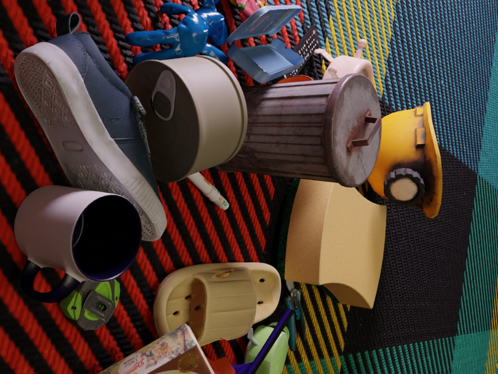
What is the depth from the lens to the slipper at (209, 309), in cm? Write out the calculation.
Edge pixels: (153, 308), (279, 300)
True span across the line of sight ≈ 17.3 cm
Span in the image = √((279 − 153)² + (308 − 300)²) = 126 px
Focal length ≈ 510 px
Depth = focal length × true span ÷ span in the image = 510 × 17.3 ÷ 126 = 70.0 cm
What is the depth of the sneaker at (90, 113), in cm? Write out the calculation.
Edge pixels: (49, 40), (156, 240)
True span across the line of sight ≈ 22.9 cm
Span in the image = √((156 − 49)² + (240 − 40)²) = 227 px
Depth = focal length × true span ÷ span in the image = 510 × 22.9 ÷ 227 = 51.4 cm
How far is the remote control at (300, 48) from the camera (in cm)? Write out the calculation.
Edge pixels: (313, 25), (286, 81)
True span across the line of sight ≈ 10.1 cm
Span in the image = √((313 − 286)² + (81 − 25)²) = 62 px
Depth = focal length × true span ÷ span in the image = 510 × 10.1 ÷ 62 = 83.1 cm
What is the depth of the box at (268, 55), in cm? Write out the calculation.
Edge pixels: (265, 6), (265, 83)
True span across the line of sight ≈ 10.1 cm
Span in the image = 83 − 6 = 77 px
Depth = focal length × true span ÷ span in the image = 510 × 10.1 ÷ 77 = 66.9 cm
